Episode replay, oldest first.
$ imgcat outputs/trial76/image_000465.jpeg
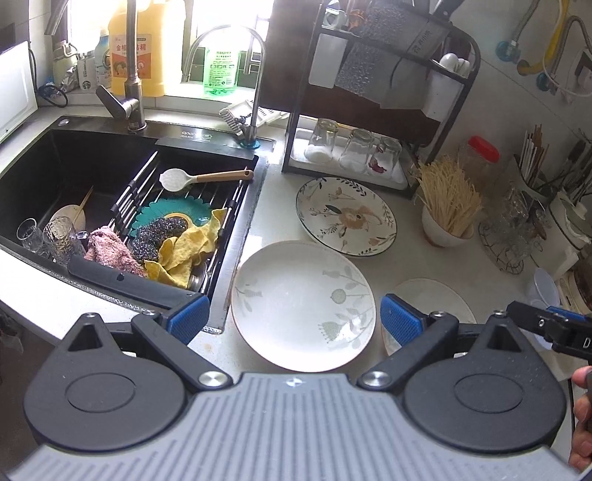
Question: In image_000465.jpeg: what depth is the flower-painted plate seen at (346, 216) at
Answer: 496mm

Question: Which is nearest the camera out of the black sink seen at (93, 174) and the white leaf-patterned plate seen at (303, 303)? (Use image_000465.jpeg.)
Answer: The white leaf-patterned plate

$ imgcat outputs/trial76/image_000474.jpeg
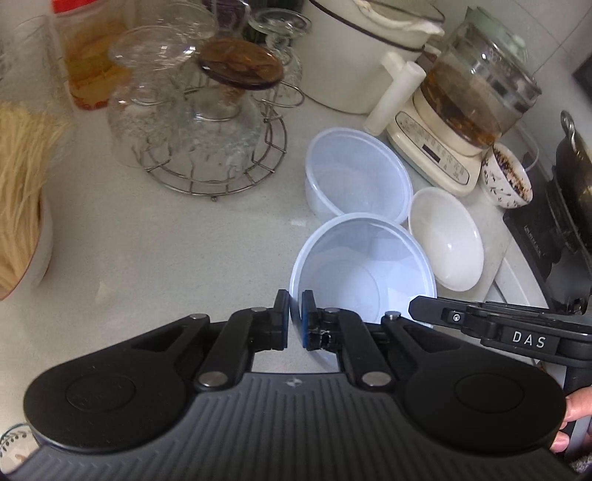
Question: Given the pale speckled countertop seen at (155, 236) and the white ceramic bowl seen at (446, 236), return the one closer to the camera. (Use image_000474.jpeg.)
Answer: The pale speckled countertop

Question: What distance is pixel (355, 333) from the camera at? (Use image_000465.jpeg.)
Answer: 339mm

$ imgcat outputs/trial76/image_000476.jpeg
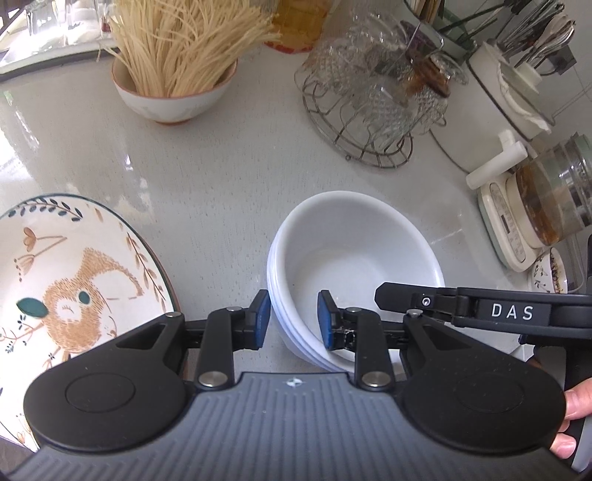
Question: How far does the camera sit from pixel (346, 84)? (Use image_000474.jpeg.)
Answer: 316mm

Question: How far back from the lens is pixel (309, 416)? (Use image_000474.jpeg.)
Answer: 48mm

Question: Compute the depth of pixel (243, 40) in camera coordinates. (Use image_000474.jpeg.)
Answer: 161mm

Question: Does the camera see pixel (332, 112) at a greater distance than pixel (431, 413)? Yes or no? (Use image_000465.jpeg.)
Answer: Yes

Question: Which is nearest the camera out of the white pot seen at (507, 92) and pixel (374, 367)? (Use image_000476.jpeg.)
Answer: Pixel (374, 367)

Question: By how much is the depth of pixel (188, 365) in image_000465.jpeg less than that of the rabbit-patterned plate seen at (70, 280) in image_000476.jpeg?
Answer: 79mm

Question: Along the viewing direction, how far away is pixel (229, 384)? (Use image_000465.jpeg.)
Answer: 57mm

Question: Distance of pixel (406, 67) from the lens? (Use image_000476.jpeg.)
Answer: 203mm

